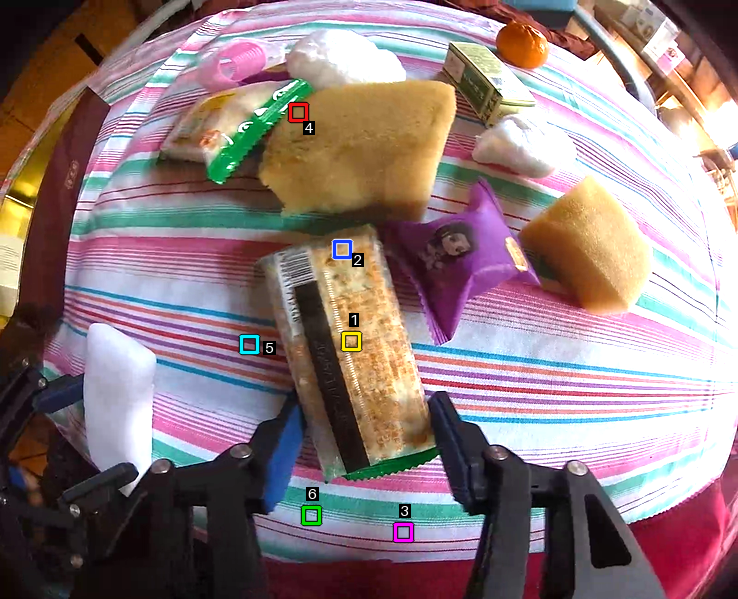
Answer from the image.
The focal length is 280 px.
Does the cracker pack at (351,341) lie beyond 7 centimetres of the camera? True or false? true
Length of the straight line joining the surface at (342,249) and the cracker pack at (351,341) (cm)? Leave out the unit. 3.7
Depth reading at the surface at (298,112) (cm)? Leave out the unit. 9.4
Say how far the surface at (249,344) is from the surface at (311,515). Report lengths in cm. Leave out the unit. 9.5
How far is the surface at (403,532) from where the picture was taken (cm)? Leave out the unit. 12.0
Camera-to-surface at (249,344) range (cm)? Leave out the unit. 13.0
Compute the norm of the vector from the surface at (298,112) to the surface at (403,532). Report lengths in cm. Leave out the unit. 20.9
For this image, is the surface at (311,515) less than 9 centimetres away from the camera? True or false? false
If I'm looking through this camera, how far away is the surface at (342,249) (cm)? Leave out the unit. 11.2
